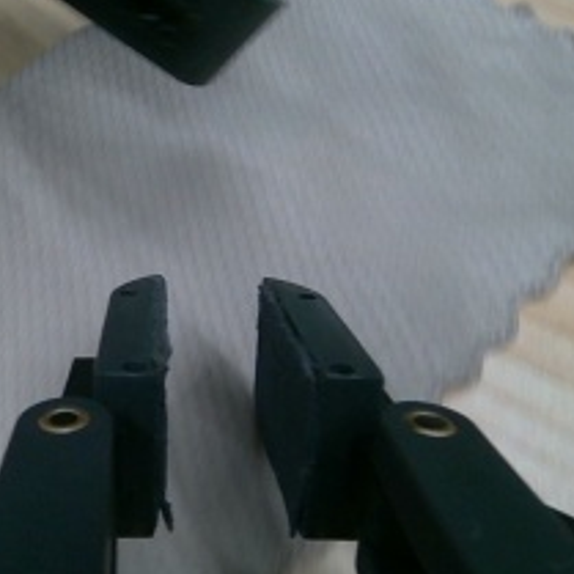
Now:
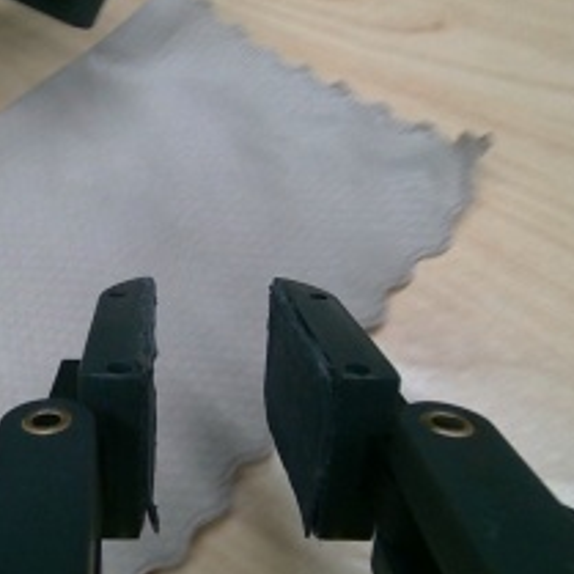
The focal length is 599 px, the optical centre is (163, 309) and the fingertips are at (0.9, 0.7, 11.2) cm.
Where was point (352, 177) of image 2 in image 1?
[543, 100]
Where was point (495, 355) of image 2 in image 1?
out of view
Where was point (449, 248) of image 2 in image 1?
out of view
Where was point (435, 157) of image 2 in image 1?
out of view
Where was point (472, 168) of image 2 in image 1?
out of view
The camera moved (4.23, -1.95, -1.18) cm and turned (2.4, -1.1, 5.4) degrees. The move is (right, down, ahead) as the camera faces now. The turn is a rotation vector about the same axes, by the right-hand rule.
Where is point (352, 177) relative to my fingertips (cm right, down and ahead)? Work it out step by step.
Same point in image 1: (543, 100)
Lens distortion: small
With the camera's turn undone = (543, 100) rotated by (-2.4, 1.1, -5.4) degrees = (533, 90)
Shift in x = 533 - 352 = 181 px
Pixels from centre = 533 - 163 = 370 px
Depth = (focal length * move right - pixels from centre * move ahead) / shift = (599 * 4.23 - 370 * (-1.18)) / 181 = (2533.77 - (-436.6)) / 181 = 2970.37 / 181 = 16.4 cm
Right of the camera = (x - centre x) * depth / focal length = (352 - 163) * 16.4 / 599 = 5.2 cm
Down from the camera = (y - centre y) * depth / focal length = (177 - 309) * 16.4 / 599 = -3.6 cm
Offset = (right, down, depth) - fingertips = (5.2, -3.6, 16.4) - (0.9, 0.7, 11.2) = (4.3, -4.3, 5.2) cm
Between the fingers? no
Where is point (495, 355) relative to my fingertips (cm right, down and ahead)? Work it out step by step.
Same point in image 1: out of view, so can't triangulate
Depth ~ 13.2 cm
Right of the camera = (x - centre x) * depth / focal length = (495 - 163) * 13.2 / 599 = 7.3 cm
Down from the camera = (y - centre y) * depth / focal length = (355 - 309) * 13.2 / 599 = 1.0 cm
Offset = (right, down, depth) - fingertips = (7.3, 1.0, 13.2) - (0.9, 0.7, 11.2) = (6.4, 0.3, 2.0) cm
Between the fingers? no
